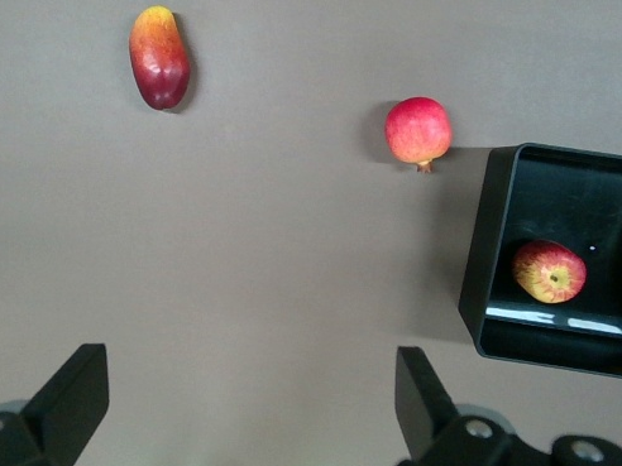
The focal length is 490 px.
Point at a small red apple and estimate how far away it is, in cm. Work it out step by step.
Pixel: (549, 270)
Edges: (527, 292), (569, 250)
Span in pixels = sqrt((569 - 527)**2 + (292 - 250)**2) = 59 px
Real span ~ 6.8 cm
Depth = focal length * real span / span in pixels = 490 * 6.8 / 59 = 56.5 cm
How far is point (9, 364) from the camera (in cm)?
69.6
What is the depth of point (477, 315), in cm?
56.0
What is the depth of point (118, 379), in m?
0.69
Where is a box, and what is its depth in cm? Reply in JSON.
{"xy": [579, 200], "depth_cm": 61.5}
